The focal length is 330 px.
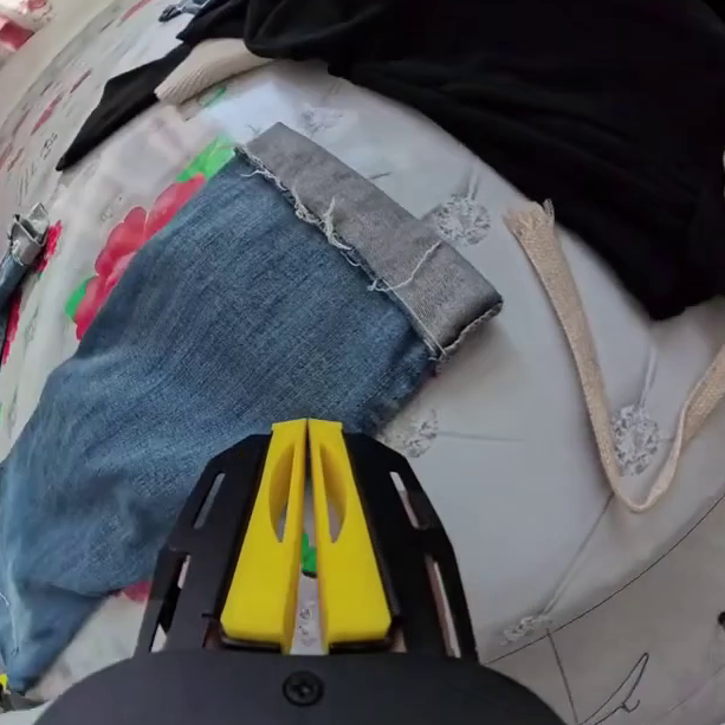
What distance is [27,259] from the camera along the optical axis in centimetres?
41.9

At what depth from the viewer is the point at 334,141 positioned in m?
0.28

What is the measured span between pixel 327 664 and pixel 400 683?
1.3 cm

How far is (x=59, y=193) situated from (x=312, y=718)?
33.06 inches

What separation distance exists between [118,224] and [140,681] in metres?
0.49

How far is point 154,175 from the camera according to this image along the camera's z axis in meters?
0.35

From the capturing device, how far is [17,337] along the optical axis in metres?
0.41

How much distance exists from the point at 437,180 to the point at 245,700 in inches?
11.97

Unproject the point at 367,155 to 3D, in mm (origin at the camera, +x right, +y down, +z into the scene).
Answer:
(12, -182, 270)

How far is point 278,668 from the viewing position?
3.7 centimetres

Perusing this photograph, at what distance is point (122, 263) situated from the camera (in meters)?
0.33

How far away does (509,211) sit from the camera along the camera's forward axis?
232mm

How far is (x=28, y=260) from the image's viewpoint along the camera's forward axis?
1.390 feet

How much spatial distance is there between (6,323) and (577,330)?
92.5 cm

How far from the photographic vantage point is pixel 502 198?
0.772ft

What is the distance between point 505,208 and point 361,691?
0.28 metres

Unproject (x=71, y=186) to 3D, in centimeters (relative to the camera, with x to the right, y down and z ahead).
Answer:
(-52.3, -38.1, 43.9)

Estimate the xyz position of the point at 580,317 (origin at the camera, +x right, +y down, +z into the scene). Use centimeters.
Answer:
(14.8, -3.6, 20.6)
